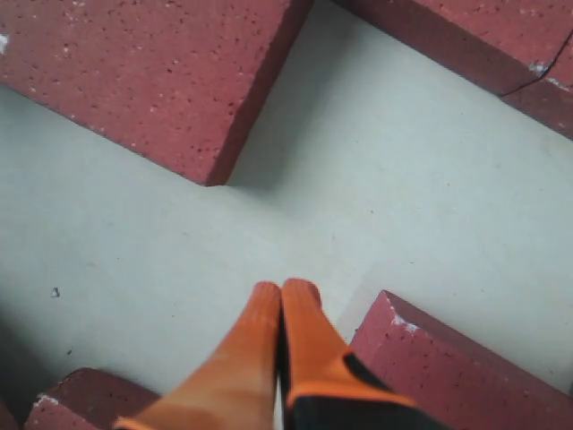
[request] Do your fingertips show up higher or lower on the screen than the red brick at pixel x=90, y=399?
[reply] Higher.
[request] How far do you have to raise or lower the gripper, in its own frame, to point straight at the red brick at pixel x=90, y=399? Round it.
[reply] 11 cm down.
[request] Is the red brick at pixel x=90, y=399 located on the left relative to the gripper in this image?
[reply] Yes.
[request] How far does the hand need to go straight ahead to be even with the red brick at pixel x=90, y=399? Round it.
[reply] 8 cm.
